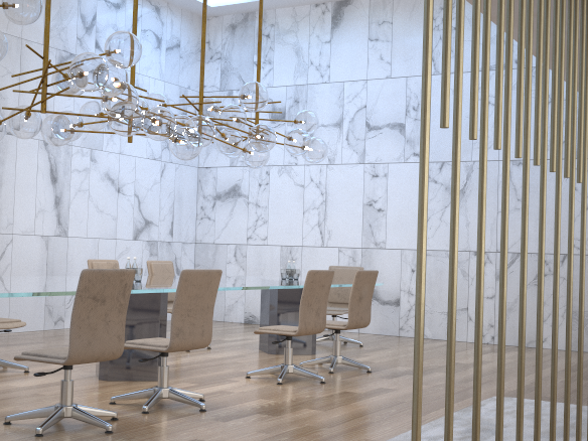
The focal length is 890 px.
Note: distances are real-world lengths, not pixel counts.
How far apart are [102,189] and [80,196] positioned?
1.54 ft

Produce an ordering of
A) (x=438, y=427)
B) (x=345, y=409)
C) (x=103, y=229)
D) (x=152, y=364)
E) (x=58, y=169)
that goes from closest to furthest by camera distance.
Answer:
(x=438, y=427), (x=345, y=409), (x=152, y=364), (x=58, y=169), (x=103, y=229)

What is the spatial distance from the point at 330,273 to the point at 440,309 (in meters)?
4.93

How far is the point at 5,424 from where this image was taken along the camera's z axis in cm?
549

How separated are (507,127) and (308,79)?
11117 millimetres

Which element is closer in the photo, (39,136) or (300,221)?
(39,136)

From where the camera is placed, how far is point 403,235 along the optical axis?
12912 millimetres

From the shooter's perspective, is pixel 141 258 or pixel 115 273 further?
pixel 141 258

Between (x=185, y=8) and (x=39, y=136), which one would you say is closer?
(x=39, y=136)

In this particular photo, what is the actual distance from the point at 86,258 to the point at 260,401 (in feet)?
20.5

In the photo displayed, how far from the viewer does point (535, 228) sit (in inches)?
473

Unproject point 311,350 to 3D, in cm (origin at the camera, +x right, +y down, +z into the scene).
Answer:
(20, 147, 1005)

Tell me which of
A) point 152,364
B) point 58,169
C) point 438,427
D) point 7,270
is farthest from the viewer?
point 58,169

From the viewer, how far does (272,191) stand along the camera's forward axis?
1400 centimetres

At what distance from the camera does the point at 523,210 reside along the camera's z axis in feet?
10.0

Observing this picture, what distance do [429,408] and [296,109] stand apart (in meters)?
7.82

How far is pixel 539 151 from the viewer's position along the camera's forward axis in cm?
318

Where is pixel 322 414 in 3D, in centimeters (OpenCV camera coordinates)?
(20, 137, 633)

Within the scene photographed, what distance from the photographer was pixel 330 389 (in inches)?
297

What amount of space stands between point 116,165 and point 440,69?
4.85 meters

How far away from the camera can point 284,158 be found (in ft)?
45.7

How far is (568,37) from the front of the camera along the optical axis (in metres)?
3.62

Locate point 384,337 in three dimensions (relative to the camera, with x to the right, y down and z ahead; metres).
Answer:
(1.26, 1.64, 12.57)
